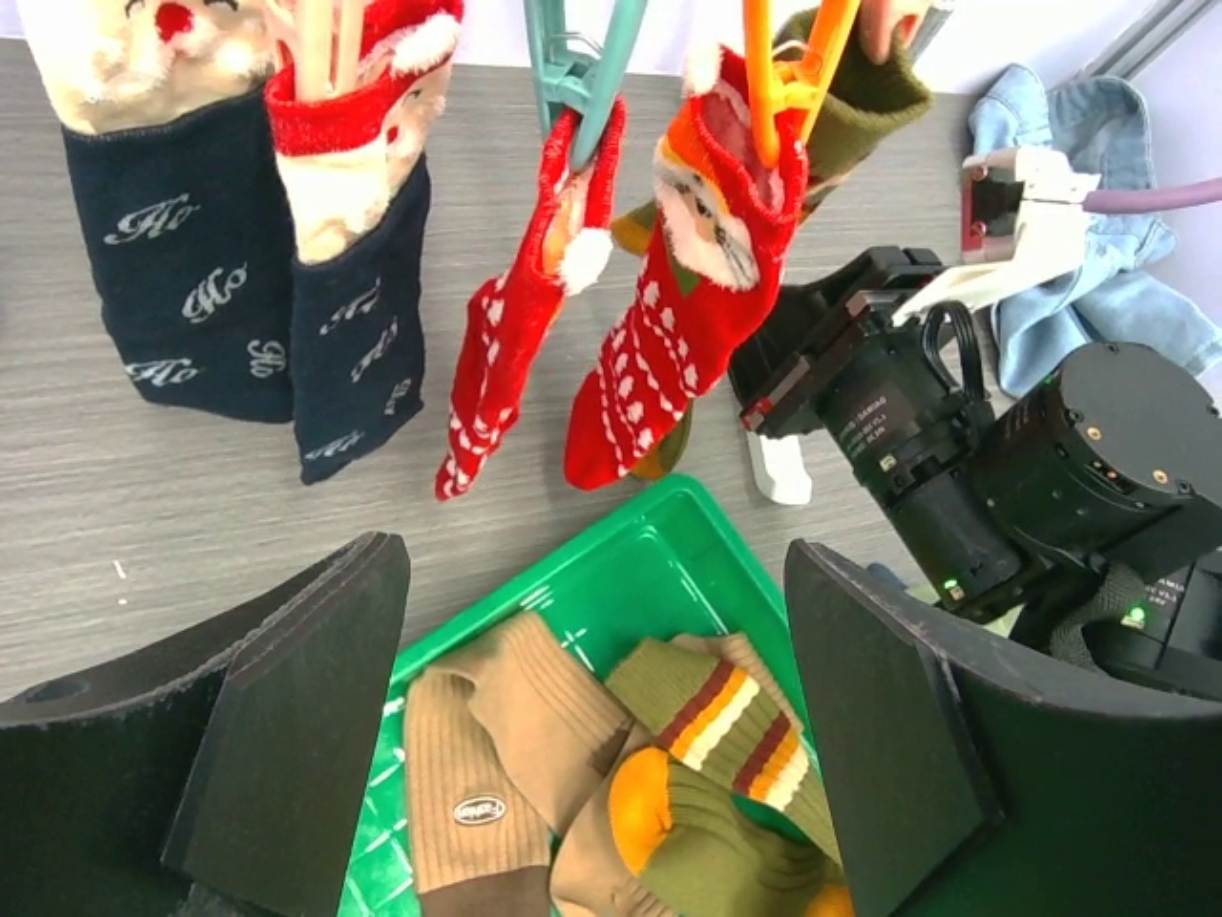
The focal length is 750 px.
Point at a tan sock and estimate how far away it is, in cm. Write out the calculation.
Pixel: (482, 845)
Opposite edges: (407, 795), (517, 791)
Size in pixels = √((517 - 407)² + (795 - 791)²) = 110 px
Actual size ≈ 5.8 cm
Depth = focal length × actual size / size in pixels = 750 × 5.8 / 110 = 39.5 cm
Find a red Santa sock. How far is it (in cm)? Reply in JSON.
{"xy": [711, 268], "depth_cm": 24.7}
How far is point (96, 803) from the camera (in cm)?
5.8
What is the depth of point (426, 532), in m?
0.449
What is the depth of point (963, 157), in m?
0.726
